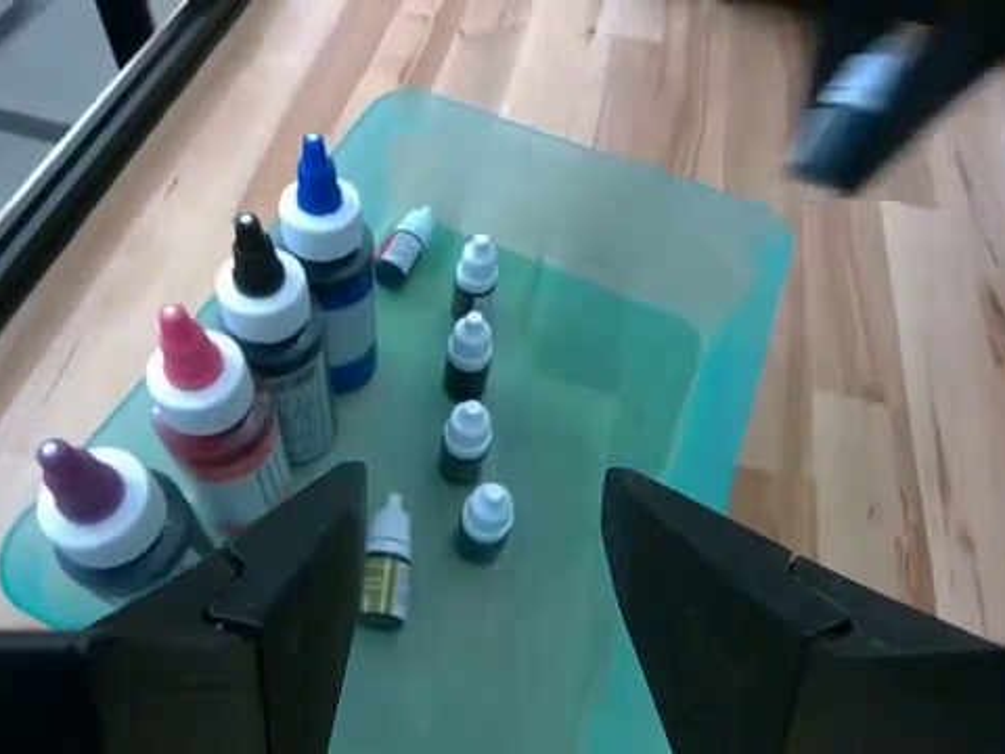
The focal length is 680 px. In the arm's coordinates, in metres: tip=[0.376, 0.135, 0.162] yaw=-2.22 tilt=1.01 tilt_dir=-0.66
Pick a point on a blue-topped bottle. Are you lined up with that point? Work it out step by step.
Blue-topped bottle: at (327, 239)
Going straight down, the gripper lands at: (459, 715)
Gap right in the image ~ -0.045 m
Gap up in the image ~ 0.124 m
Image right, in the arm's axes = (cos(yaw), sin(yaw)) = (cos(-2.22), sin(-2.22)) = (-0.605, -0.797)
Image up, in the arm's axes = (-sin(yaw), cos(yaw)) = (0.797, -0.605)
Move = gap right * image right + gap up * image up = -0.045 * (-0.605, -0.797) + 0.124 * (0.797, -0.605) = (0.126, -0.039) m
Target = tip + move = (0.376, 0.135) + (0.126, -0.039) = (0.502, 0.096) m
Distance to move = sqrt(0.126**2 + (-0.039)**2) = 0.132 m
Lined up (within 0.02 m)? 0.132 >= 0.02, so no
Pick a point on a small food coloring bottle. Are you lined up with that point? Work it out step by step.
Small food coloring bottle: at (386, 572)
Going straight down, the gripper lands at: (459, 715)
Gap right in the image ~ -0.025 m
Gap up in the image ~ 0.043 m
Image right, in the arm's axes = (cos(yaw), sin(yaw)) = (cos(-2.22), sin(-2.22)) = (-0.605, -0.797)
Image up, in the arm's axes = (-sin(yaw), cos(yaw)) = (0.797, -0.605)
Move = gap right * image right + gap up * image up = -0.025 * (-0.605, -0.797) + 0.043 * (0.797, -0.605) = (0.049, -0.006) m
Target = tip + move = (0.376, 0.135) + (0.049, -0.006) = (0.425, 0.129) m
Distance to move = sqrt(0.049**2 + (-0.006)**2) = 0.049 m
Lined up (within 0.02 m)? 0.049 >= 0.02, so no
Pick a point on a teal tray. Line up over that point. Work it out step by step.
Teal tray: at (643, 260)
Going straight down, the gripper lands at: (459, 715)
Gap right in the image ~ 0.090 m
Gap up in the image ~ 0.190 m
Image right, in the arm's axes = (cos(yaw), sin(yaw)) = (cos(-2.22), sin(-2.22)) = (-0.605, -0.797)
Image up, in the arm's axes = (-sin(yaw), cos(yaw)) = (0.797, -0.605)
Move = gap right * image right + gap up * image up = 0.090 * (-0.605, -0.797) + 0.190 * (0.797, -0.605) = (0.097, -0.187) m
Target = tip + move = (0.376, 0.135) + (0.097, -0.187) = (0.473, -0.052) m
Distance to move = sqrt(0.097**2 + (-0.187)**2) = 0.211 m
Lined up already (within 0.02 m)? 0.211 >= 0.02, so no
